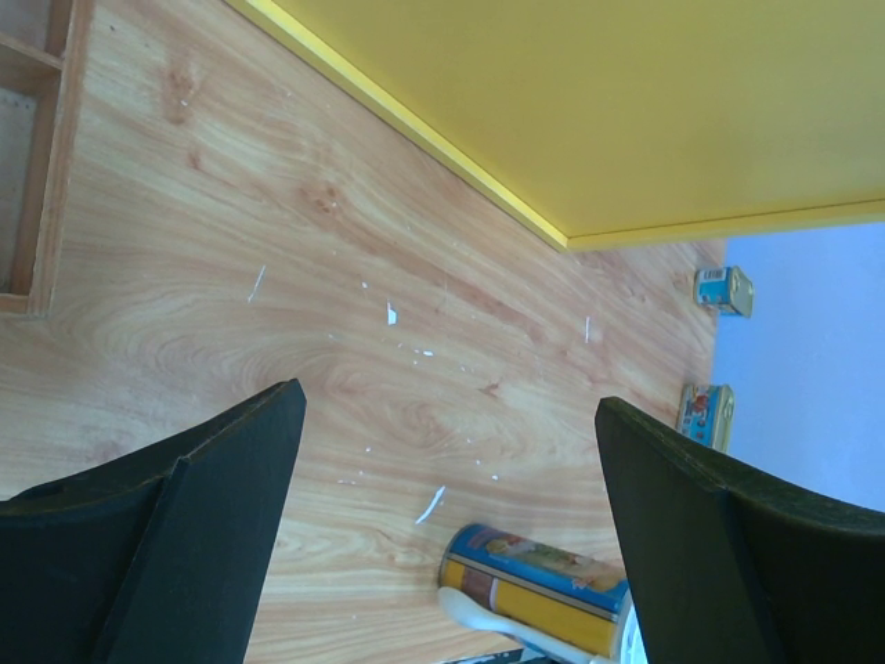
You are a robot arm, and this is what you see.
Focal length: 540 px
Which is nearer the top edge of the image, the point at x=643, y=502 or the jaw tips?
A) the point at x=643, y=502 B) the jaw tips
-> B
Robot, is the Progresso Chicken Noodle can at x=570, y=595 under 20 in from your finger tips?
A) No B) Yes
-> B
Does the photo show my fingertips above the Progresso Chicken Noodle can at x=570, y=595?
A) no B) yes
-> B
